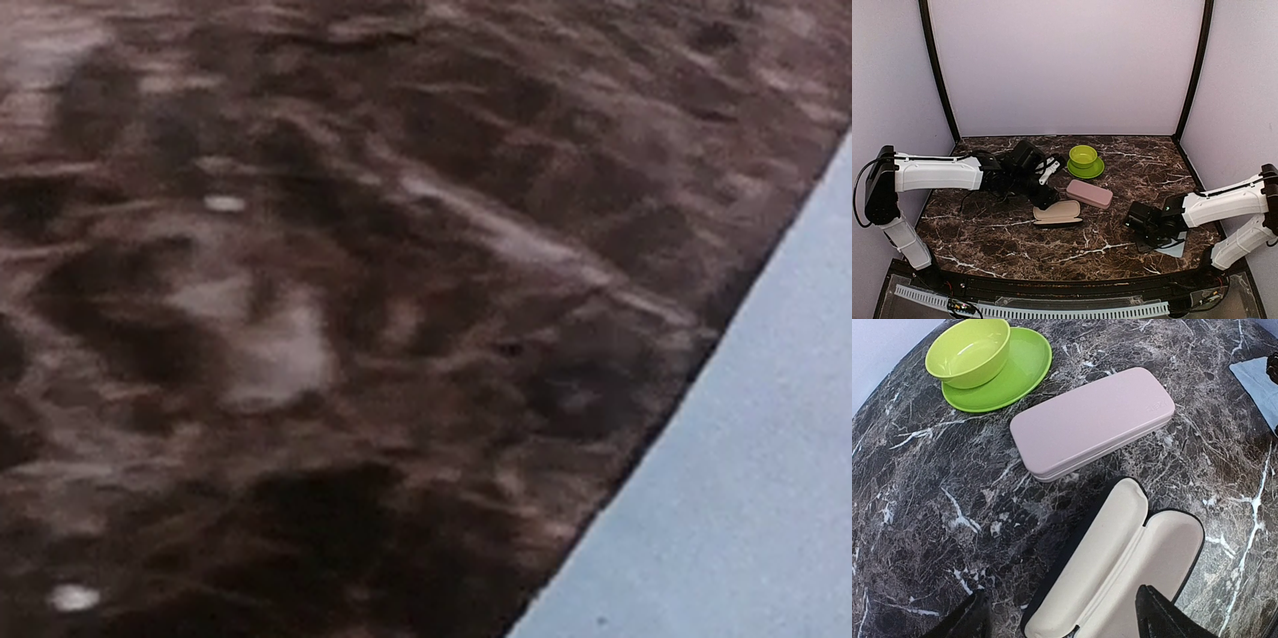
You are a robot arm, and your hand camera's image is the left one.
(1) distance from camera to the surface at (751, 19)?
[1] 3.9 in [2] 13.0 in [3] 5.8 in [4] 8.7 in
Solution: [1]
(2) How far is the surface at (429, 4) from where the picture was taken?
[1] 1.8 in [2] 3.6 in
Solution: [2]
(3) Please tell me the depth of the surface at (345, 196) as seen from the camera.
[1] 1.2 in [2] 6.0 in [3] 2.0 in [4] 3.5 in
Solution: [4]
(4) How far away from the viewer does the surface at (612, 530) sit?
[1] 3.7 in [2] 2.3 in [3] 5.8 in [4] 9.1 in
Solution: [1]
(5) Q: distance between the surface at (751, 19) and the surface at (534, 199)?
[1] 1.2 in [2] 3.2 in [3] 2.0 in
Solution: [1]
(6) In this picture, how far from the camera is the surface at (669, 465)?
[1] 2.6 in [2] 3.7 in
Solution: [2]
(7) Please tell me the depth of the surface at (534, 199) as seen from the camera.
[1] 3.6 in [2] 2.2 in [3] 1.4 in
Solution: [1]
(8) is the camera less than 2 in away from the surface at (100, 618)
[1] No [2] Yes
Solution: [1]
